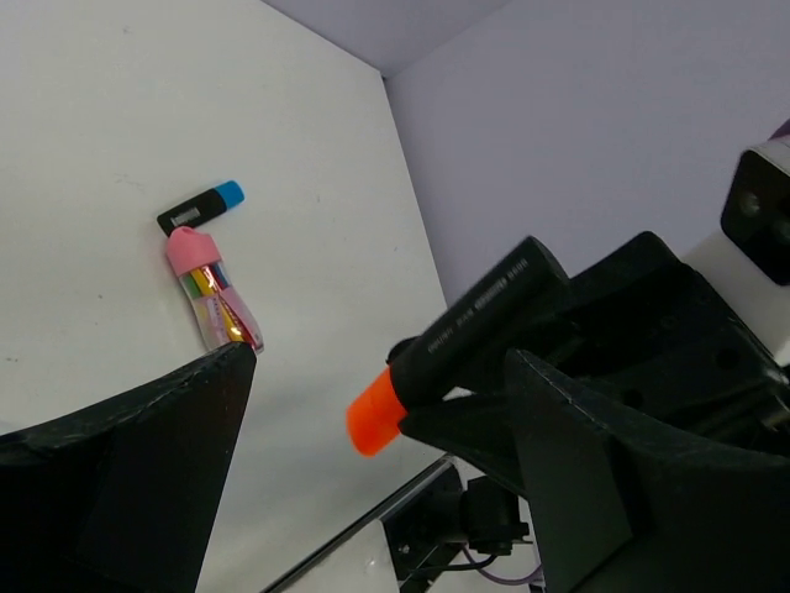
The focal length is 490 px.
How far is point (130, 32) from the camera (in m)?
0.478
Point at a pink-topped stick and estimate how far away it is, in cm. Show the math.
Position in the image: (212, 287)
Edges: (190, 301), (231, 283)
Size in the image = sqrt((231 - 190)**2 + (301 - 283)**2) = 45 px
True size ~ 3.9 cm
Depth = focal length * true size / size in the image = 490 * 3.9 / 45 = 42.5 cm
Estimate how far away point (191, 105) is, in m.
0.520
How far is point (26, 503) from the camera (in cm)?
6.1
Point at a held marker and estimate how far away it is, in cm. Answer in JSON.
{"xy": [475, 329], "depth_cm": 16.3}
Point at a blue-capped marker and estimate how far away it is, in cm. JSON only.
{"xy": [204, 208], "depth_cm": 47.8}
